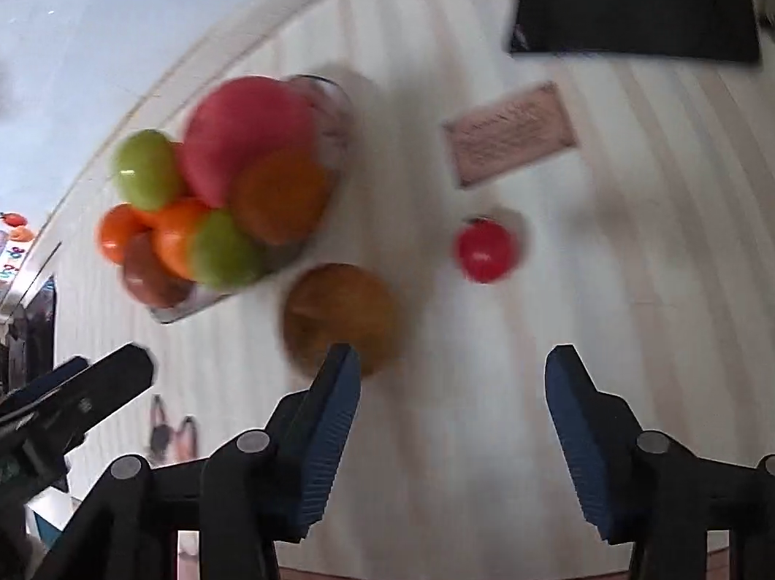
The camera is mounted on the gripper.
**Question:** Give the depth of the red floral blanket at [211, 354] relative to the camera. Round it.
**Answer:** I can't see the red floral blanket here.

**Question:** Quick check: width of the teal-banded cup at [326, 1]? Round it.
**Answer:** I don't see the teal-banded cup anywhere in the frame.

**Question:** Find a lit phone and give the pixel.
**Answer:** I don't see any lit phone in this image.

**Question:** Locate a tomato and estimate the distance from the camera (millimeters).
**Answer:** [486, 249], 217 millimetres

